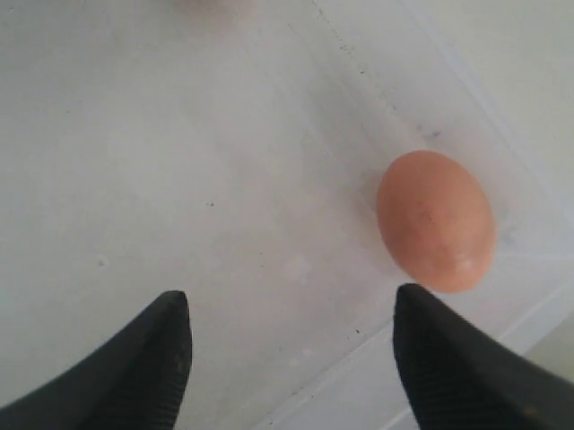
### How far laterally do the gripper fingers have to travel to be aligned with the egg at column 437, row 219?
0.055 meters right

